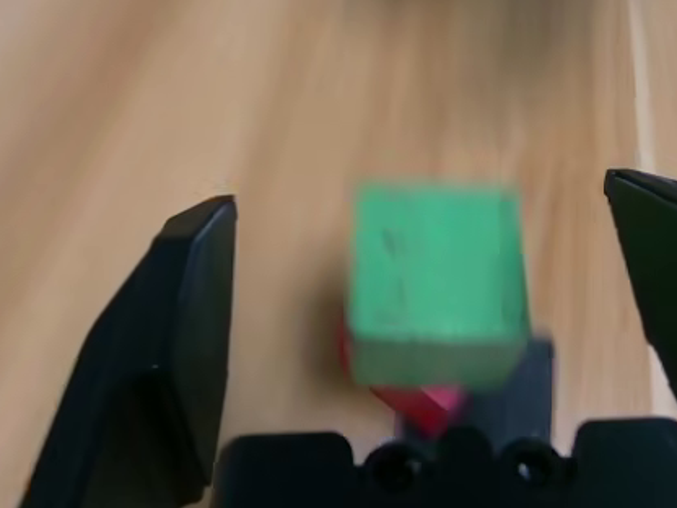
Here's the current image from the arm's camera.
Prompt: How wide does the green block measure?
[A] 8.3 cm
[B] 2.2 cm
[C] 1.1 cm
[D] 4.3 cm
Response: D

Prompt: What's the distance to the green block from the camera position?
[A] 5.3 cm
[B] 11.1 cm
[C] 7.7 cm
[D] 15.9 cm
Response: D

